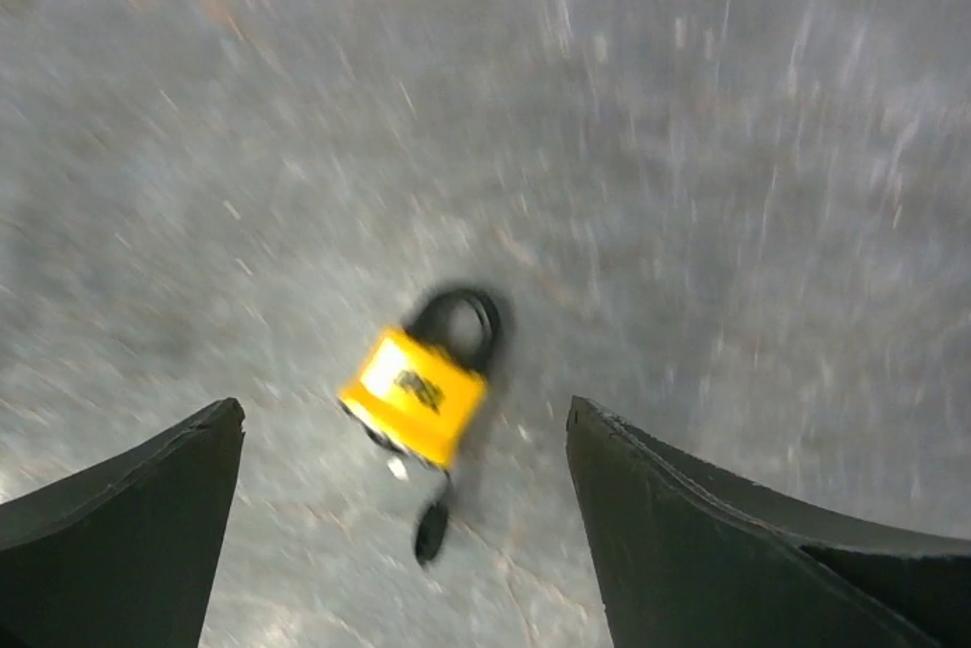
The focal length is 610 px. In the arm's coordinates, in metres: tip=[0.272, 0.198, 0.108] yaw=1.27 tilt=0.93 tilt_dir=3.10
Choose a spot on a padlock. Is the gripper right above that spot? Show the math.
Padlock: at (419, 388)
Where the gripper would land: (473, 388)
Gap right in the picture ≈ -0.019 m
Gap up in the picture ≈ -0.001 m
Picture right, in the arm's axes = (cos(yaw), sin(yaw)) = (cos(1.27), sin(1.27)) = (0.296, 0.955)
Picture up, in the arm's axes = (-sin(yaw), cos(yaw)) = (-0.955, 0.296)
Move = gap right · picture right + gap up · picture up = -0.019 · (0.296, 0.955) + (-0.001) · (-0.955, 0.296) = (-0.005, -0.018) m
Goal = tip + move = (0.272, 0.198) + (-0.005, -0.018) = (0.267, 0.180) m
Distance to move = √((-0.005)² + (-0.018)²) = 0.019 m
Lined up (within 0.02 m)? 0.019 < 0.02, so yes
